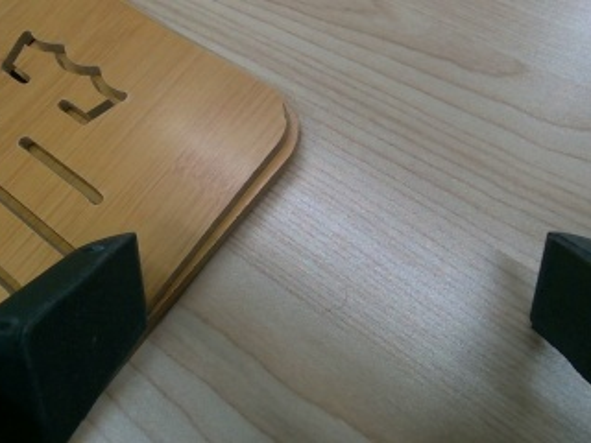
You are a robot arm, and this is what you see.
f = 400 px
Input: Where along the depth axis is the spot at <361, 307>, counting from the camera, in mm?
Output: About 102 mm.
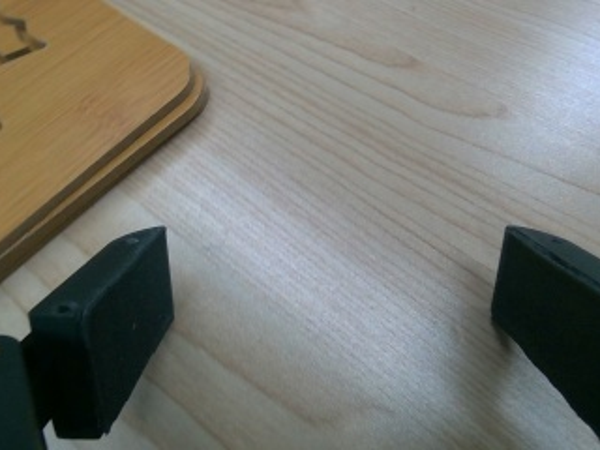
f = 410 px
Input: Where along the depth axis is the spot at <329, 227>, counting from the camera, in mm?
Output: About 111 mm.
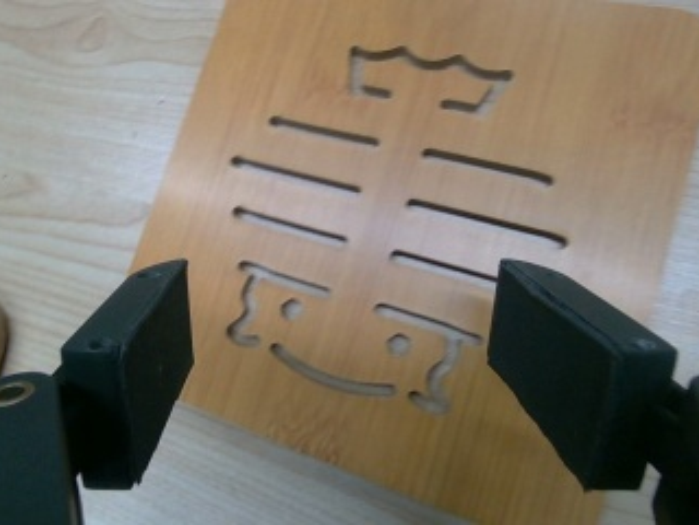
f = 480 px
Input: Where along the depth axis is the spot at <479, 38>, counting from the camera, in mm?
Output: About 142 mm.
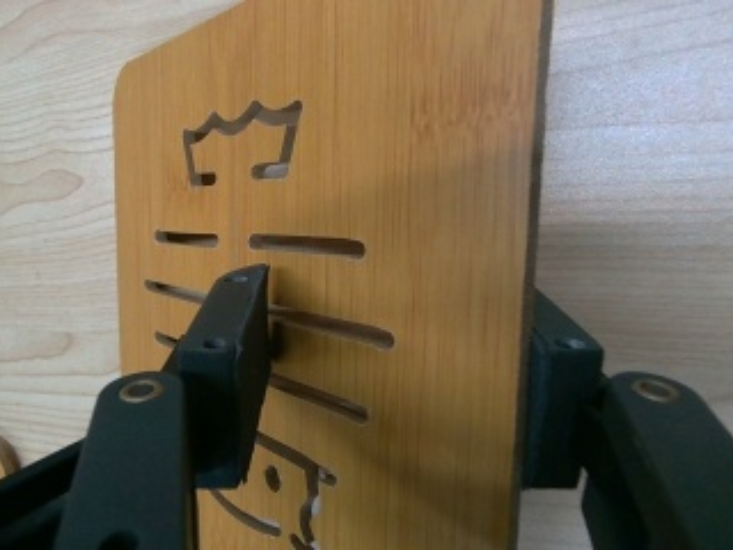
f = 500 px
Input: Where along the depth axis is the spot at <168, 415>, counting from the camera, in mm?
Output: About 61 mm.
